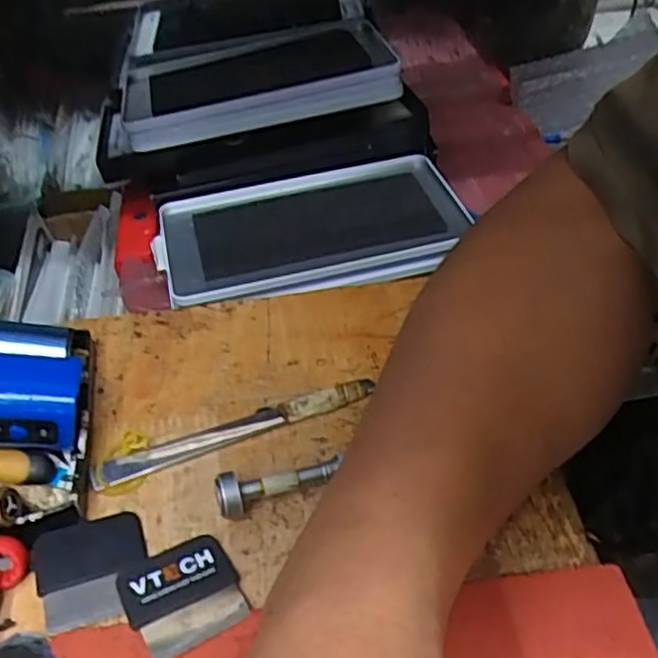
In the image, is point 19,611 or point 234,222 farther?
point 234,222

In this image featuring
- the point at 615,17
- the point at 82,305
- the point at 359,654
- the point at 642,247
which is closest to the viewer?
the point at 359,654

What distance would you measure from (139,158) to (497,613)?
332mm

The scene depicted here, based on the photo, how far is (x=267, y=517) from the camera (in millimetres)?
280

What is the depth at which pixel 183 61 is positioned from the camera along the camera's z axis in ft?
1.511

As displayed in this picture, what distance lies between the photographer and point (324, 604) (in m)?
0.176

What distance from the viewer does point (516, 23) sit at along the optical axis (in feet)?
1.976

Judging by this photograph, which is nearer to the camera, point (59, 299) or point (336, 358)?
point (336, 358)

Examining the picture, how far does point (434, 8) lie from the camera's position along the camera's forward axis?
0.544 m

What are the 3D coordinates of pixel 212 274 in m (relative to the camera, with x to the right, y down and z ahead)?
(-0.066, -0.030, 0.397)

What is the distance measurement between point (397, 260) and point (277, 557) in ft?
0.641

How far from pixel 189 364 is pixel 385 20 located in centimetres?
36.9

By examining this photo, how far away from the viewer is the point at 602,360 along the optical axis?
273 millimetres

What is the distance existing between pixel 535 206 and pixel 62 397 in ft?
0.701

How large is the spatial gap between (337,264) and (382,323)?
57mm

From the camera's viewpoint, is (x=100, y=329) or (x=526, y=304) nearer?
(x=526, y=304)

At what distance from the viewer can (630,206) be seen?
293 mm

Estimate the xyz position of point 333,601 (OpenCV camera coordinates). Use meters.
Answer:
(0.001, 0.068, 0.176)

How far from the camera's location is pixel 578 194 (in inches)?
11.96

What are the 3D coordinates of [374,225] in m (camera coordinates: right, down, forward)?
(0.027, -0.062, 0.423)

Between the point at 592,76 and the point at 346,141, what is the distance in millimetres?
224

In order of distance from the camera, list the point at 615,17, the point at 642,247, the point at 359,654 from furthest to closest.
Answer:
the point at 615,17, the point at 642,247, the point at 359,654

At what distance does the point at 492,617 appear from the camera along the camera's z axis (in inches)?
9.50
